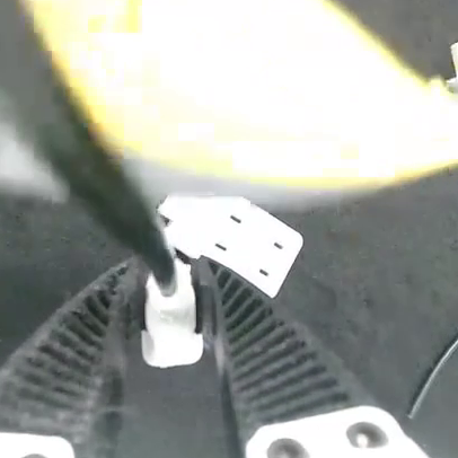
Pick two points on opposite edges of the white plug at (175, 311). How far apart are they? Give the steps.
Physical span ≈ 1.2 cm
Opposite edges: (145, 316), (195, 309)
Span in pixels = √((195 - 145)² + (316 - 309)²) = 50 px
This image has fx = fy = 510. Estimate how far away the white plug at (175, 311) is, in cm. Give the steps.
Depth = focal length × physical span / span in pixels = 510 × 1.2 / 50 = 12.2 cm
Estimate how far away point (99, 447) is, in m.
0.083
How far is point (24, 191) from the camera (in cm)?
20.1
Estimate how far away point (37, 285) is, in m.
0.198
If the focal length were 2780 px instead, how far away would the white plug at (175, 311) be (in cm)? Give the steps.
Depth = focal length × physical span / span in pixels = 2780 × 1.2 / 50 = 66.7 cm
